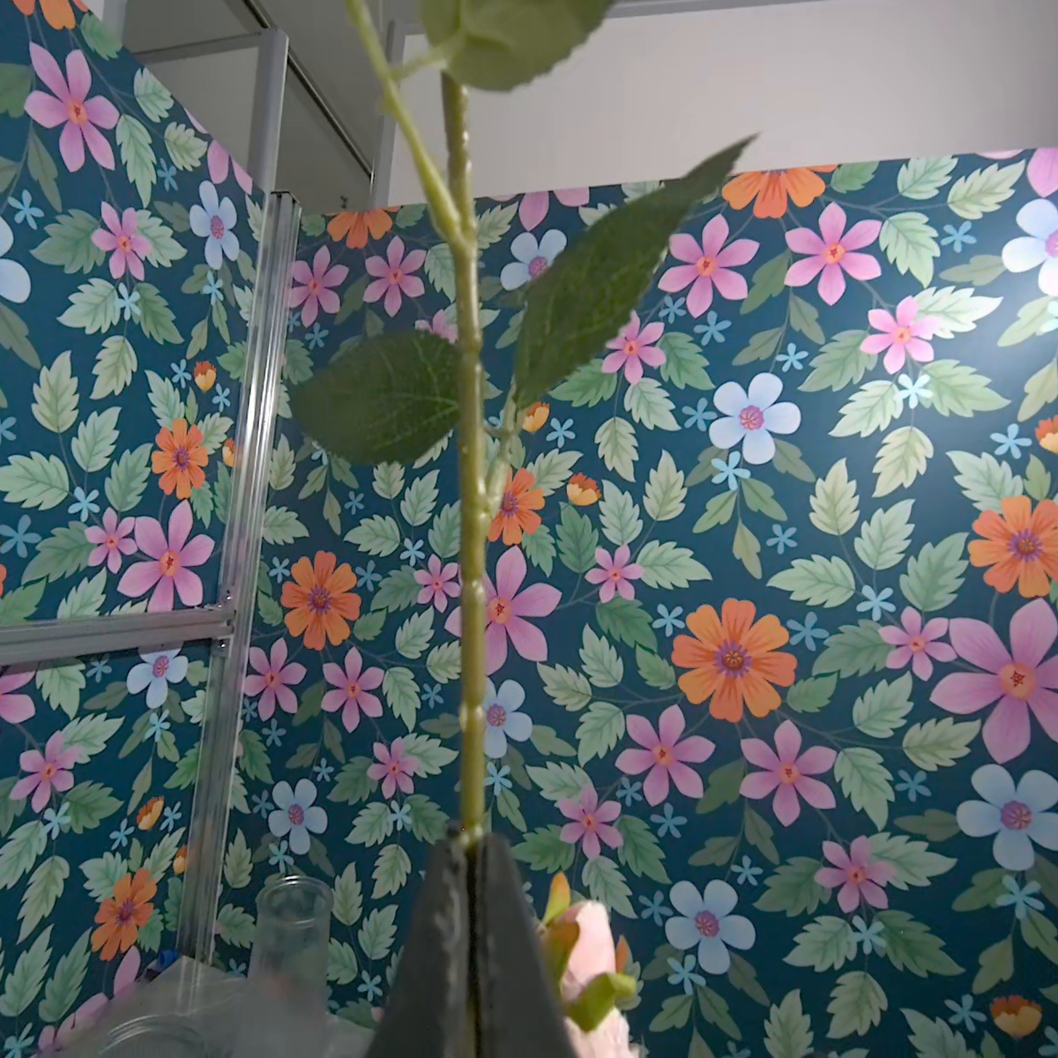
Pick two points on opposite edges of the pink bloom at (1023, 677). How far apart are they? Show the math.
Actual span ≈ 14.6 cm
Opposite edges: (1003, 761), (1043, 599)
Span in the image = √((1043 − 1003)² + (761 − 599)²) = 167 px
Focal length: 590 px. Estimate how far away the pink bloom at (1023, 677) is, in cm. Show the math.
Depth = focal length × actual span ÷ span in the image = 590 × 14.6 ÷ 167 = 51.6 cm
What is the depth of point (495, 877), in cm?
8.0
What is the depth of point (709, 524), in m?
0.635
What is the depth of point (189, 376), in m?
0.702
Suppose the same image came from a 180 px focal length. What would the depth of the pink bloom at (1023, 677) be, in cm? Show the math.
Depth = focal length × actual span ÷ span in the image = 180 × 14.6 ÷ 167 = 15.7 cm
